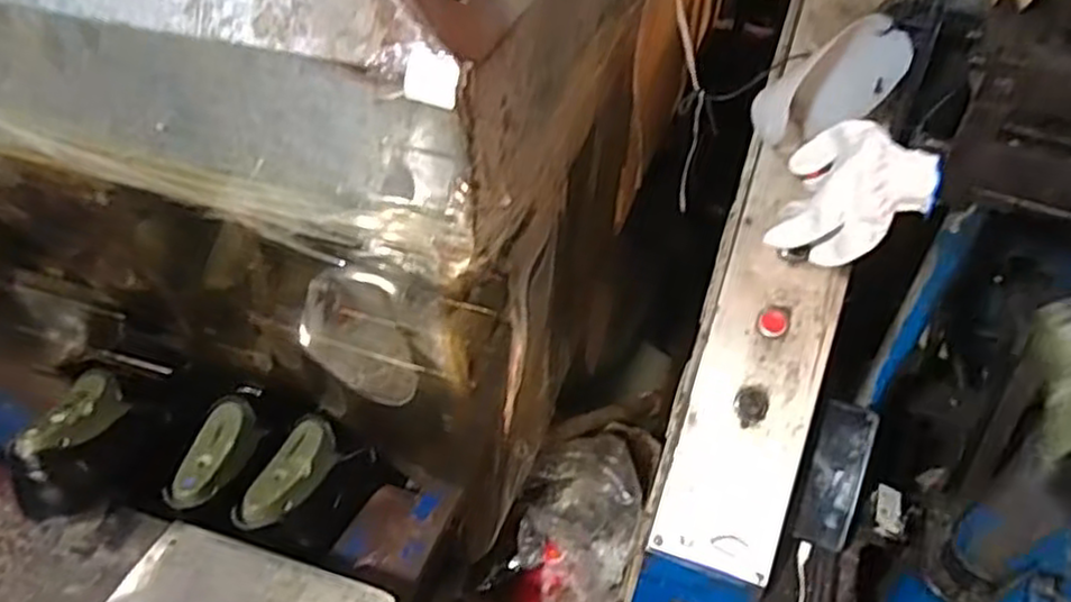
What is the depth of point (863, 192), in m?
0.653
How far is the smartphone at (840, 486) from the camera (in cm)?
86.3
